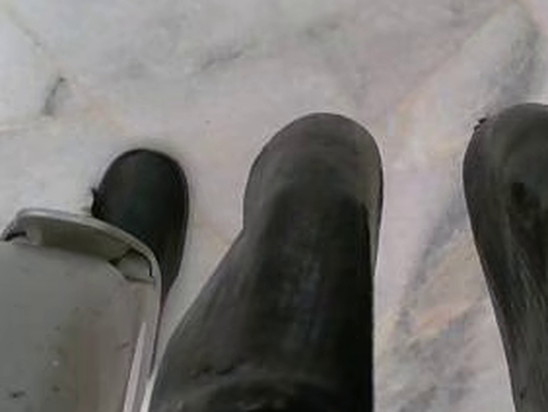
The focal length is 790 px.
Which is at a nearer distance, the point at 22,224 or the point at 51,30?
the point at 22,224

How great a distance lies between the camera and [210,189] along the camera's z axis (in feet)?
2.182

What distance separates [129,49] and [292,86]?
0.435 ft

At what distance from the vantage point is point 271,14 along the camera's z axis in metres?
0.652

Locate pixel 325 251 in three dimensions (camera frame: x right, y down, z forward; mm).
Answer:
(4, 4, 70)

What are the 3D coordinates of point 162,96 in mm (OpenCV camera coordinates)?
(-90, -89, 651)

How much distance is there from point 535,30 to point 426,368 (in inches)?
12.49

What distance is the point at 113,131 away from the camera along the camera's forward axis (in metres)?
0.651

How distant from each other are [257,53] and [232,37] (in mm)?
23

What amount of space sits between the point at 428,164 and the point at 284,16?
0.575 ft

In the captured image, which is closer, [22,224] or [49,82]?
[22,224]

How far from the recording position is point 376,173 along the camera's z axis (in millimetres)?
89

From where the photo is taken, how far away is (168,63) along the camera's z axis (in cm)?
64.7

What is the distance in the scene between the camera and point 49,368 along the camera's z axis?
162mm

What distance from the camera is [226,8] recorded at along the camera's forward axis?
64.7 centimetres

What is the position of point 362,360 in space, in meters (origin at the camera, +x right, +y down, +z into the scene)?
(0.008, 0.014, 0.070)

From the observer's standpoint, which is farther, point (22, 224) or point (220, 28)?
point (220, 28)

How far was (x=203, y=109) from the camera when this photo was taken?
65.7cm

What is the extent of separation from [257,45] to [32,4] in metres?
0.174

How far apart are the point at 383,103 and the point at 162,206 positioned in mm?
206

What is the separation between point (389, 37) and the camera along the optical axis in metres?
0.667
